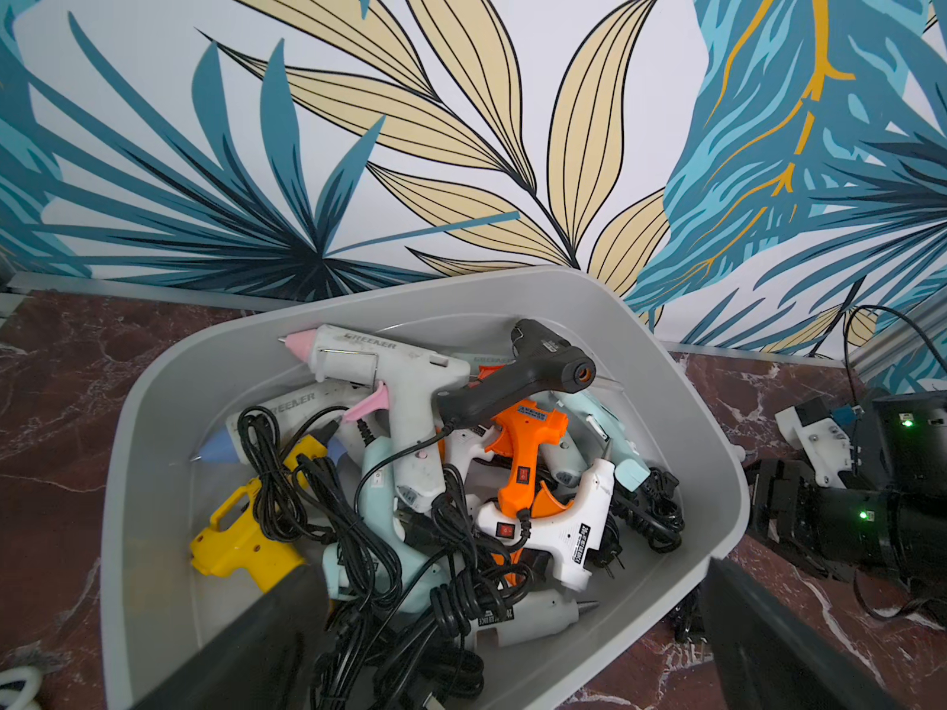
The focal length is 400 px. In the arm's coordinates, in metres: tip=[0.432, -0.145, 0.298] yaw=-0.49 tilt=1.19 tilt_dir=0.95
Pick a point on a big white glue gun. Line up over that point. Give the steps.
Big white glue gun: pixel (343, 353)
Where the gripper would land: (410, 662)
Gap right in the image ~ -0.092 m
Gap up in the image ~ 0.199 m
Image right, in the arm's axes = (cos(yaw), sin(yaw)) = (cos(-0.49), sin(-0.49)) = (0.882, -0.471)
Image up, in the arm's axes = (-sin(yaw), cos(yaw)) = (0.471, 0.882)
Move = gap right * image right + gap up * image up = -0.092 * (0.882, -0.471) + 0.199 * (0.471, 0.882) = (0.013, 0.219) m
Goal = tip + move = (0.432, -0.145) + (0.013, 0.219) = (0.445, 0.074) m
Length of the move = sqrt(0.013**2 + 0.219**2) = 0.219 m
Lined up already (within 0.02 m)? 0.219 >= 0.02, so no
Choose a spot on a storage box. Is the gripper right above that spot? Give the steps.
Storage box: pixel (166, 607)
Where the gripper would land: (410, 662)
Gap right in the image ~ -0.147 m
Gap up in the image ~ 0.023 m
Image right, in the arm's axes = (cos(yaw), sin(yaw)) = (cos(-0.49), sin(-0.49)) = (0.882, -0.471)
Image up, in the arm's axes = (-sin(yaw), cos(yaw)) = (0.471, 0.882)
Move = gap right * image right + gap up * image up = -0.147 * (0.882, -0.471) + 0.023 * (0.471, 0.882) = (-0.119, 0.090) m
Goal = tip + move = (0.432, -0.145) + (-0.119, 0.090) = (0.313, -0.055) m
Length of the move = sqrt((-0.119)**2 + 0.090**2) = 0.149 m
Lined up (within 0.02 m)? 0.149 >= 0.02, so no
